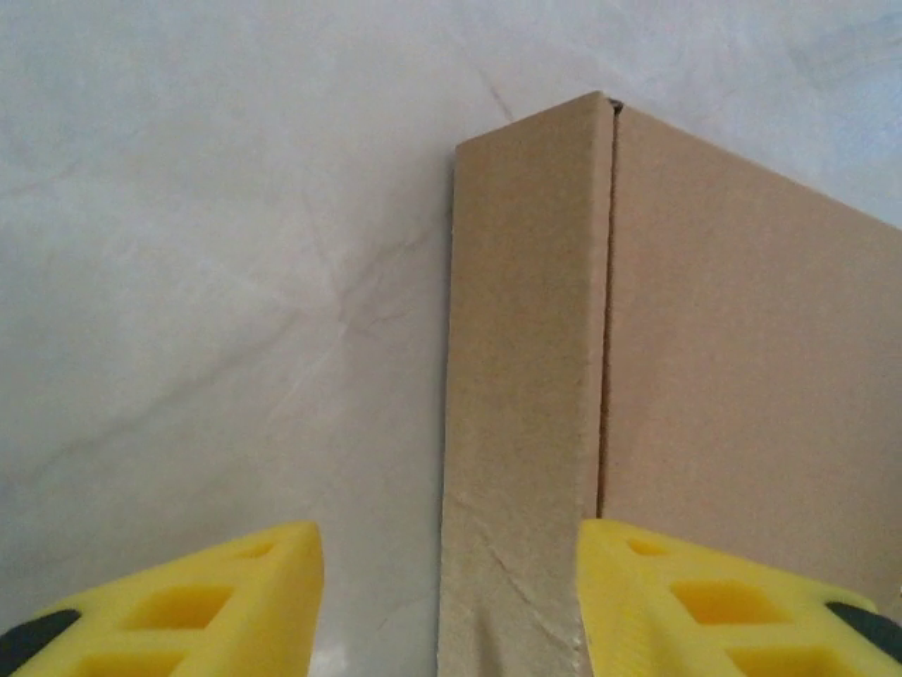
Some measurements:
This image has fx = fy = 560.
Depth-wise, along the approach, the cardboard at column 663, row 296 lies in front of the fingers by 3.1 cm.
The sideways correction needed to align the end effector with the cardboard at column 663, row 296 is 4.1 cm to the right.
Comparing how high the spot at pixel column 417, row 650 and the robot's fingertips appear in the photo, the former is lower.
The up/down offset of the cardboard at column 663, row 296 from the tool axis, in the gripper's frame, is 3.3 cm up.
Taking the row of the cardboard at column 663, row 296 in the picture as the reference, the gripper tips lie below it.
